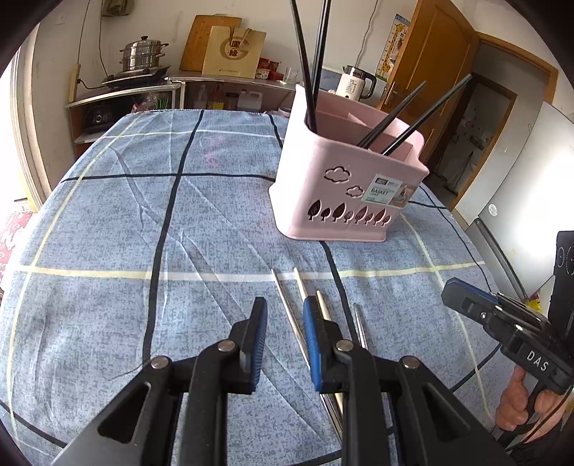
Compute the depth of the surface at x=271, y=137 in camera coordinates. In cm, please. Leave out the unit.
38.7
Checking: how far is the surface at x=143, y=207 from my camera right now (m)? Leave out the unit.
0.201
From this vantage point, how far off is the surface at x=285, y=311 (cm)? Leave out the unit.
17.0
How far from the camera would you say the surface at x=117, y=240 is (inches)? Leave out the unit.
6.6
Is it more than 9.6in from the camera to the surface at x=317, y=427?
no
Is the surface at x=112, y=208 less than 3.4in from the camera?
no
